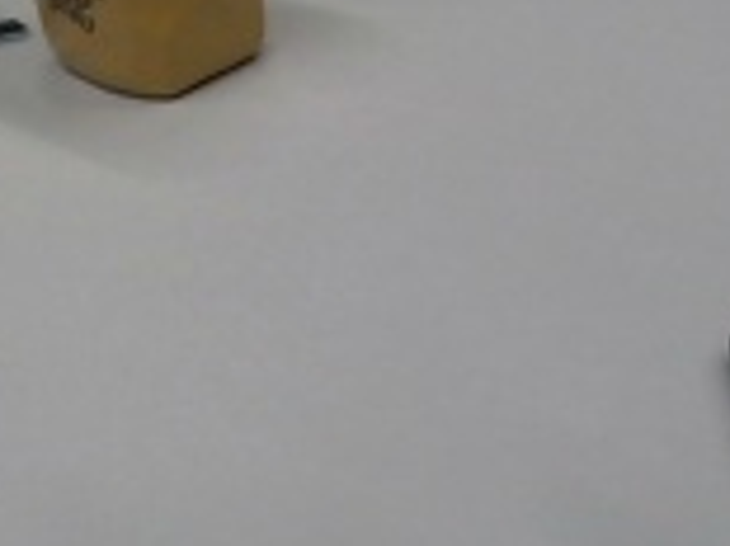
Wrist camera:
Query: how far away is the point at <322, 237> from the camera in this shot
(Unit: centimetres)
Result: 27.8 cm
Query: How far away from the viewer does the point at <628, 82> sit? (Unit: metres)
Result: 0.340 m
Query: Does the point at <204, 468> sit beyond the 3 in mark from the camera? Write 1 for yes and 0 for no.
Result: 1
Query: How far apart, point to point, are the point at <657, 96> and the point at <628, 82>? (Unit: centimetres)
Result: 1.3 cm
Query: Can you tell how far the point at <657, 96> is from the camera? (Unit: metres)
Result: 0.330 m
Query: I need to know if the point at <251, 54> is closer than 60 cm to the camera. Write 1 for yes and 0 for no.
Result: 1
